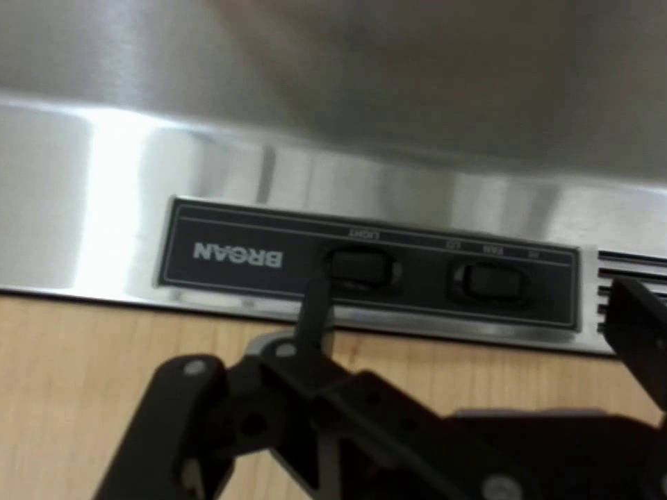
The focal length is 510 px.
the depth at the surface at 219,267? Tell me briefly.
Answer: The depth of the surface at 219,267 is 17.5 cm.
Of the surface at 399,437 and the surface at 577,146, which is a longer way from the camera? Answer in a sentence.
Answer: Of the two, the surface at 399,437 and the surface at 577,146, the farther is the surface at 577,146.
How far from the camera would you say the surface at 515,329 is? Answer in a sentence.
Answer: Looking through the camera, the surface at 515,329 is about 17.3 cm away.
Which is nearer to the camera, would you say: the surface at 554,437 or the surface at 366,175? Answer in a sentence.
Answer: Between the surface at 554,437 and the surface at 366,175, the one more in the foreground is the surface at 554,437.
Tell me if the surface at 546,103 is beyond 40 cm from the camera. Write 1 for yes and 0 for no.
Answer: 0
